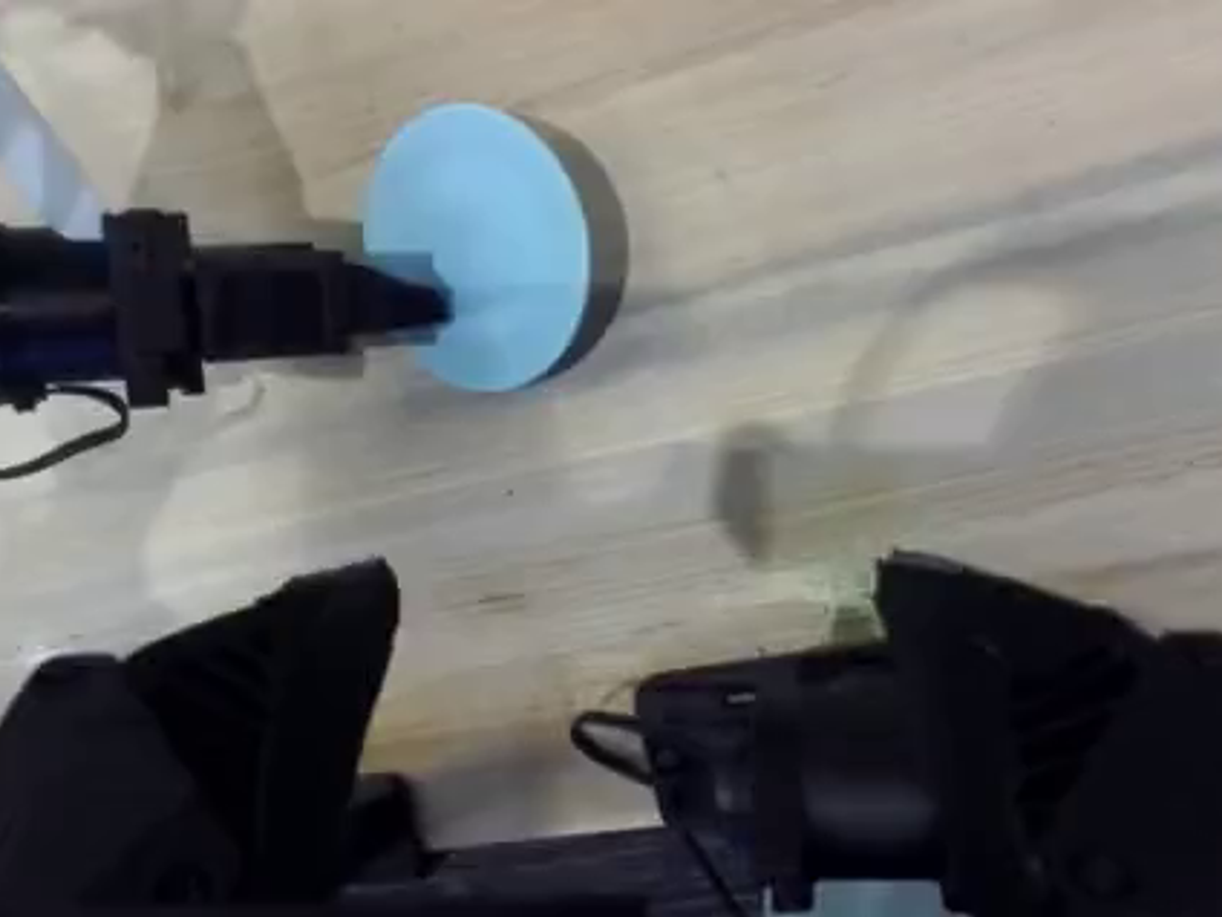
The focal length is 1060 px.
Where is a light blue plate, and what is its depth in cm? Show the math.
Position in the image: (474, 220)
Endpoints: (418, 115), (547, 373)
Apparent span = sqrt((547 - 418)**2 + (373 - 115)**2) = 288 px
Real span ~ 11.6 cm
Distance = focal length * real span / apparent span = 1060 * 11.6 / 288 = 42.7 cm
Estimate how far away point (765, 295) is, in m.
0.42
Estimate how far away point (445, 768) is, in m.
0.49
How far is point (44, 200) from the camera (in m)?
0.35
